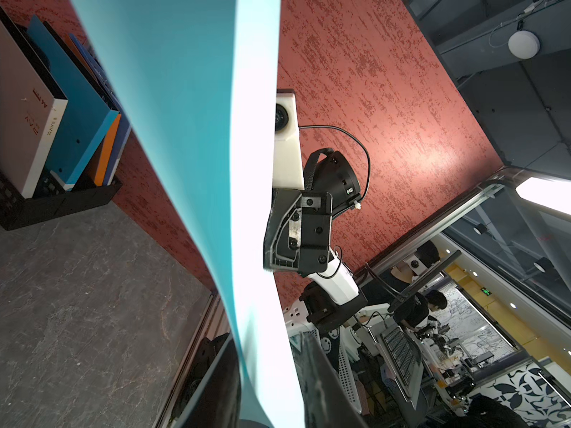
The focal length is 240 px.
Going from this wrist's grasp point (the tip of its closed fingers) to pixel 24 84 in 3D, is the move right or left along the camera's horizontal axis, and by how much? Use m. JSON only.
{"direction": "left", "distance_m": 0.426}

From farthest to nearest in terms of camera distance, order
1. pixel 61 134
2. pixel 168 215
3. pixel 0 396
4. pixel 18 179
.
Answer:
1. pixel 168 215
2. pixel 61 134
3. pixel 18 179
4. pixel 0 396

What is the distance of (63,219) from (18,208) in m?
0.12

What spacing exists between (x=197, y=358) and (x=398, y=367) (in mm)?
535

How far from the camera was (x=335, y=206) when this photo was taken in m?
0.28

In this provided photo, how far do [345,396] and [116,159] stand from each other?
2.297ft

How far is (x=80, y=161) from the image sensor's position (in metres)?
0.50

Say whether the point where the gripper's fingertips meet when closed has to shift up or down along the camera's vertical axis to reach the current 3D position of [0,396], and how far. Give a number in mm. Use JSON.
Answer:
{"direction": "down", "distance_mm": 208}

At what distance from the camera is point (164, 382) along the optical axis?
536 millimetres

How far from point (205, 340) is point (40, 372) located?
35.5 cm

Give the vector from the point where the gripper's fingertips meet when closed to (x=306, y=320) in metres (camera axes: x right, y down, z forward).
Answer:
(0.046, 0.155, 0.407)

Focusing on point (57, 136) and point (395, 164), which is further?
point (395, 164)

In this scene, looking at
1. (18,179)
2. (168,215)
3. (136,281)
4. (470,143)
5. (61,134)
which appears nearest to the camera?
(18,179)

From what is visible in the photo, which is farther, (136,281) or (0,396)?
(136,281)

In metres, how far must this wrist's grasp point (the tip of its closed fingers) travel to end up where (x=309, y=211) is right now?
0.14

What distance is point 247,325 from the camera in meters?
0.09

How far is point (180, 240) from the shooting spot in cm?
82.9

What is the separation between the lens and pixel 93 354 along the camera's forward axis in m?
0.46

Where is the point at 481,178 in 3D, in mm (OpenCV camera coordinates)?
(572, -98, 740)

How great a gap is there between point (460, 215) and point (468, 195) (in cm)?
5.8

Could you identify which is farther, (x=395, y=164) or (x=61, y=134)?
(x=395, y=164)

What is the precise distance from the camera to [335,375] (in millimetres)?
74

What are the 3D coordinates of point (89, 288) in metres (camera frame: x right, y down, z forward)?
(-0.451, 0.160, 0.527)

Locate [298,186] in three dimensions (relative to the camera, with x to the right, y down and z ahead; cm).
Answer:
(1.1, -2.4, 22.4)

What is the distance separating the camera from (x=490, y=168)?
72.9cm

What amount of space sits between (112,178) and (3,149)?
0.812 feet

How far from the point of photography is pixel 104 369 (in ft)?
1.51
